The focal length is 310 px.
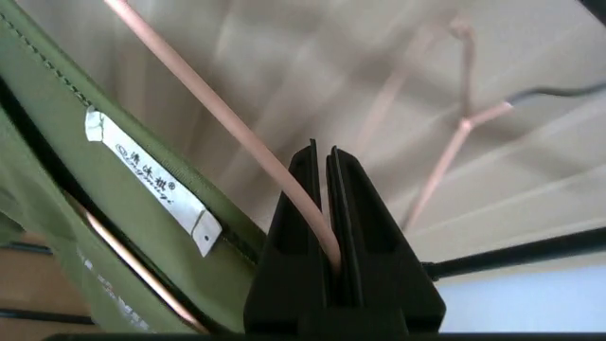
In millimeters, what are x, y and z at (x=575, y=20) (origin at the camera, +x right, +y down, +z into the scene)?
(336, -191, 375)

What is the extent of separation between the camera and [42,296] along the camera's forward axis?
767 mm

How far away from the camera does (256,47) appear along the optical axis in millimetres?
445

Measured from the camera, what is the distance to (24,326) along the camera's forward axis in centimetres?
73.4

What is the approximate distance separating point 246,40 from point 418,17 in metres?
0.23

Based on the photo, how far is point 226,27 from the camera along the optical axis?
0.42 m

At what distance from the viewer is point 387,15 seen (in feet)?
1.30

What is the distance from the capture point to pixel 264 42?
0.44 metres

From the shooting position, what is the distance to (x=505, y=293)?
0.97 m

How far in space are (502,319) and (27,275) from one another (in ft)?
4.49

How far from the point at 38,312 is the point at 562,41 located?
3.899 feet

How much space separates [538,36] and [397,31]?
0.18 m

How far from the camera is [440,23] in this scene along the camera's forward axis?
39.2cm

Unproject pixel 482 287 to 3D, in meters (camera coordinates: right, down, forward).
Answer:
(0.608, 0.386, 1.038)

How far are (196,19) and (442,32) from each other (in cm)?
33.1

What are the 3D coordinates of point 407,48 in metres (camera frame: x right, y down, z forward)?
(0.147, -0.177, 0.430)

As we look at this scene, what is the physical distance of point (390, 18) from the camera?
15.65 inches
